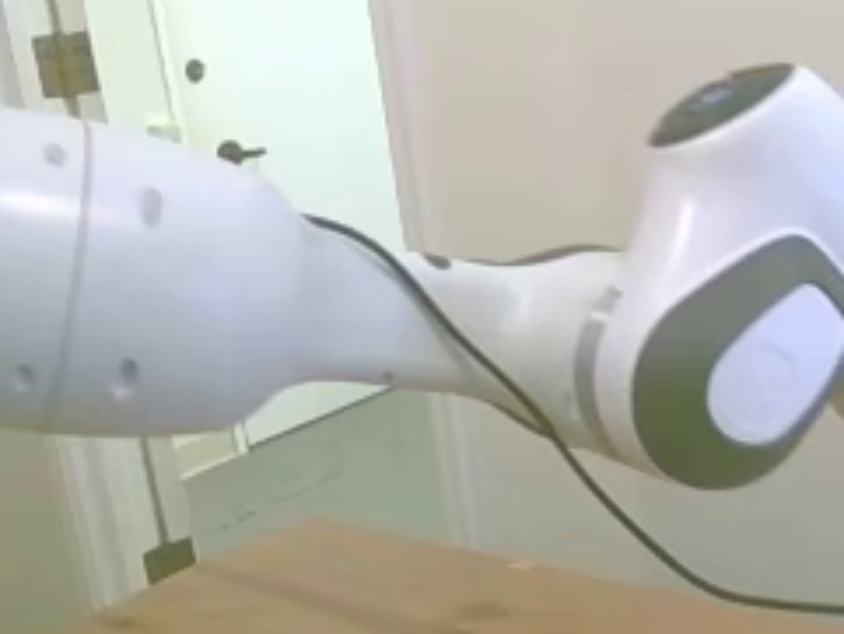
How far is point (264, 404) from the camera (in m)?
0.49
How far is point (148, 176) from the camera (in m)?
0.45
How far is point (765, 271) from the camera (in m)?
0.54
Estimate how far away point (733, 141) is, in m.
0.56
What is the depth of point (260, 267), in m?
0.46
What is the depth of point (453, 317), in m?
0.62
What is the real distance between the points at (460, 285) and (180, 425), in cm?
18.4
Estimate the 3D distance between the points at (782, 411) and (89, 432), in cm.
26.3
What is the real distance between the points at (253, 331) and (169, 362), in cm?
3.0
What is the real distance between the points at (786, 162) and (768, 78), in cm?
4.0
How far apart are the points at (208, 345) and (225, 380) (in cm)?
1.6
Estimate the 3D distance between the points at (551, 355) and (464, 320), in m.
0.04
